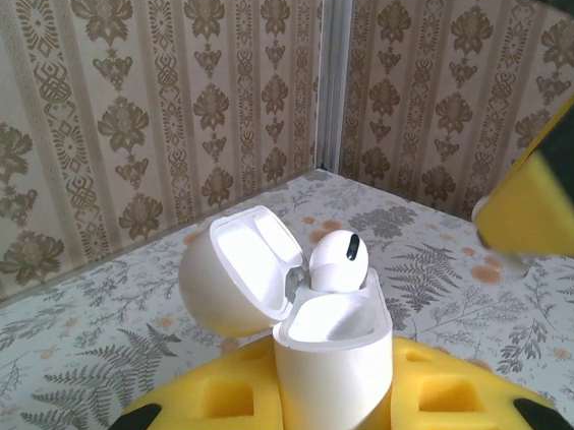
Give me the width of the lid located at column 236, row 270, please. -> Around 2.2 cm, I'd say.
Identify whichever of the lid located at column 236, row 270 and the white earbud located at column 340, row 257 lies farther from the camera. -> The white earbud, I'd say.
